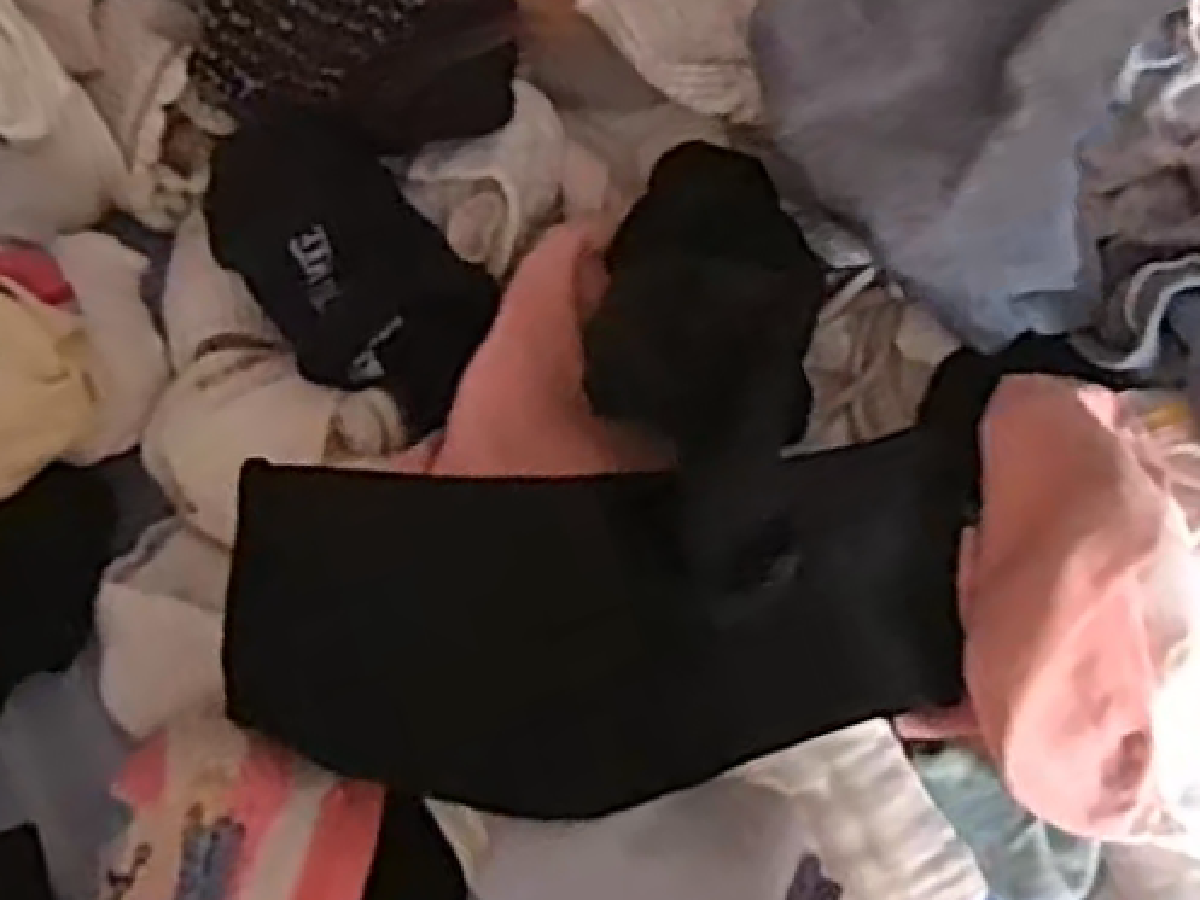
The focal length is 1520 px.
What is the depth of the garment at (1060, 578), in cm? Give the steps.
Endpoints: (1106, 390), (1037, 815)
True size ≈ 12.9 cm
Apparent size = √((1106 − 1037)² + (815 − 390)²) = 431 px
Depth = focal length × true size ÷ apparent size = 1520 × 12.9 ÷ 431 = 45.5 cm
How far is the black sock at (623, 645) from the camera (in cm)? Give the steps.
Endpoints: (224, 669), (958, 562)
True size ≈ 22.0 cm
Apparent size = √((958 − 224)² + (669 − 562)²) = 742 px
Depth = focal length × true size ÷ apparent size = 1520 × 22.0 ÷ 742 = 45.1 cm
